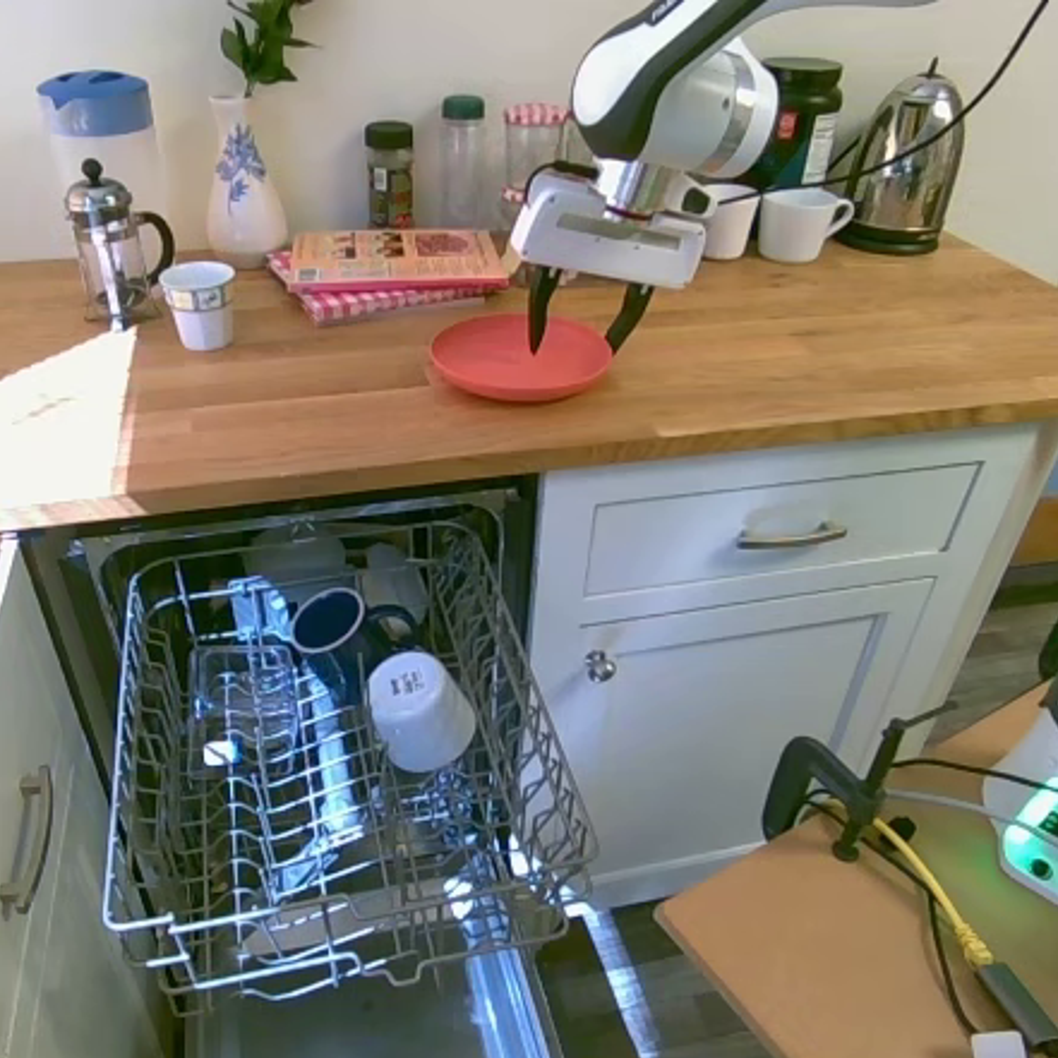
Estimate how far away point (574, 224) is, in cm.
93.2
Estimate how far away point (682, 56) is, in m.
0.70
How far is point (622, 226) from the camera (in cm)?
94.5
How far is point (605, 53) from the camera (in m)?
0.75
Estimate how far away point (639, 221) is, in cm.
93.0
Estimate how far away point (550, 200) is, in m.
0.91
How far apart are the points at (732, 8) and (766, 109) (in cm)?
14.4
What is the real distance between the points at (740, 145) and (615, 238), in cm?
17.1
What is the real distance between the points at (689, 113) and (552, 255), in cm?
20.6
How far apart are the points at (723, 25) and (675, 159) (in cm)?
13.4
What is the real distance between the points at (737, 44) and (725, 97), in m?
0.07
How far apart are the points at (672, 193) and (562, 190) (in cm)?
10.5
